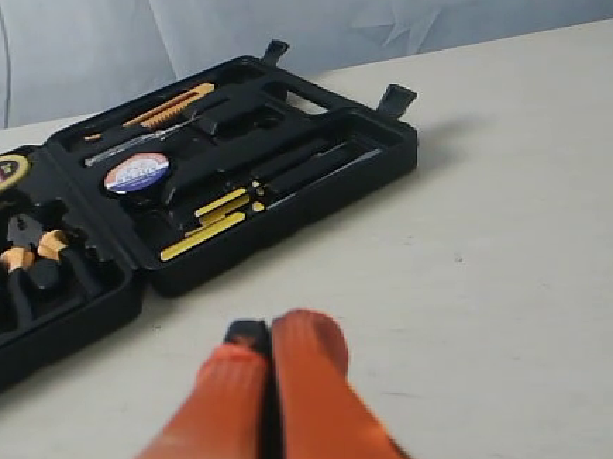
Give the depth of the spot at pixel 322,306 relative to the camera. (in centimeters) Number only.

40.7

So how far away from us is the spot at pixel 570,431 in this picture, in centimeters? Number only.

31.3

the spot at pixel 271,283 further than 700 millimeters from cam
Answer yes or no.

No.

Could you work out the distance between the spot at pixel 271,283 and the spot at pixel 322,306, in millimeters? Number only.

41

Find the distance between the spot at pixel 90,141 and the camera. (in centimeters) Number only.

62.3

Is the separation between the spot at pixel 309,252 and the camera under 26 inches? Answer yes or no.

Yes.

